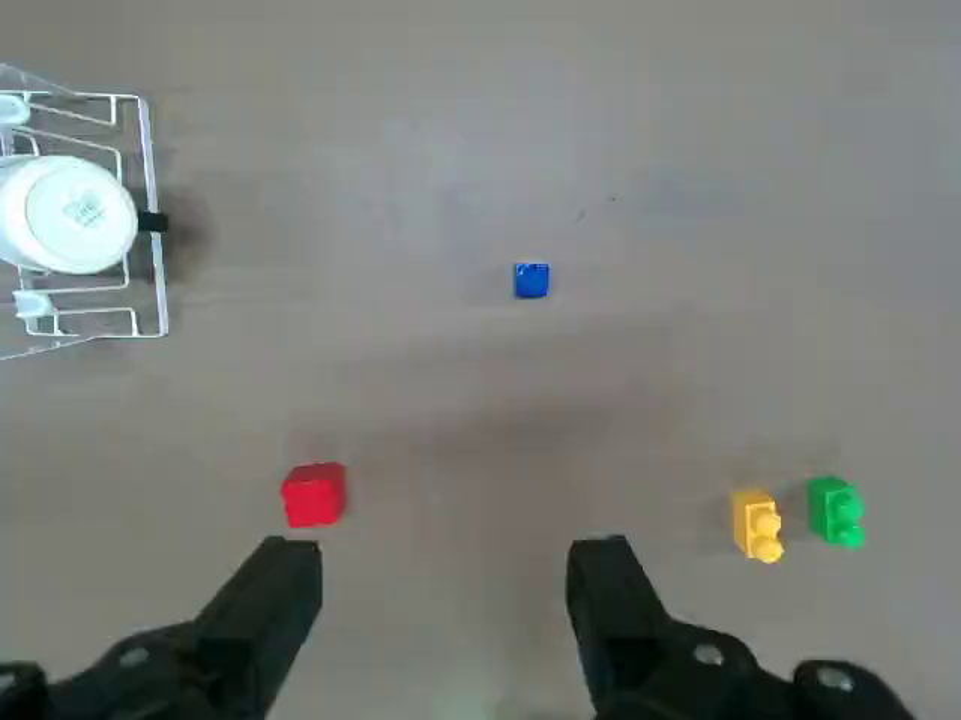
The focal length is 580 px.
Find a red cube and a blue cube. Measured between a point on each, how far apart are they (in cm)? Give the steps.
Red cube: at (316, 488), depth ≈ 56.4 cm
Blue cube: at (532, 276), depth ≈ 56.5 cm
Gap in the image plane ≈ 29.4 cm
Depth gap = 56.5 - 56.4 = 0.1 cm
Straight-line distance = √(gap in the image plane² + depth gap²) = √(29.4² + 0.1²) = 29.4 cm
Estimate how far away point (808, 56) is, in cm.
55.1
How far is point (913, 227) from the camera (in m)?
0.584
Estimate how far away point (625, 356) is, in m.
0.602
